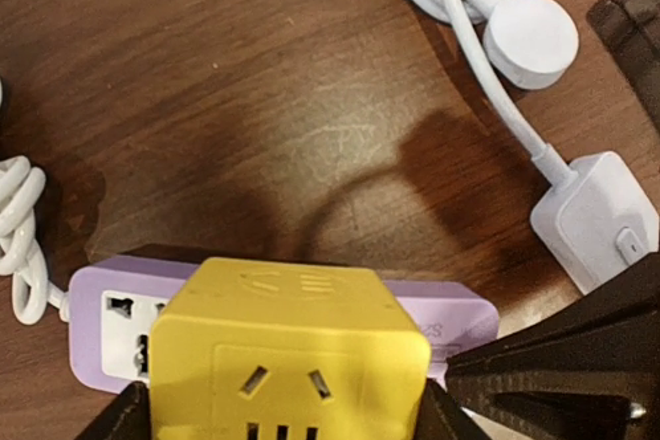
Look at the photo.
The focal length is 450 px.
**Report the distance the purple socket strip near (108, 314) lies ahead of the fingertips along the gripper's heading. Answer in mm. Answer in a sentence.**
The gripper's remaining advance to be level with the purple socket strip near (108, 314) is 51 mm.

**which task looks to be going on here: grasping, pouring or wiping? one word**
Grasping

**How far past the fingertips, in the pointing direction, is the spot near (597, 218)? Answer in mm. Answer in a sentence.**
The gripper's remaining advance to be level with the spot near (597, 218) is 63 mm.

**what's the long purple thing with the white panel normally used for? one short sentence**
It's used to power several devices from one outlet.

**you need to point at the spot near (597, 218) - up or down in your camera picture? Answer in a sentence.**
In the camera picture, the jaws need to travel toward the spot near (597, 218) by going up.

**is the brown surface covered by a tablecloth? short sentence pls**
No, the brown wood-grain surface is uncovered.

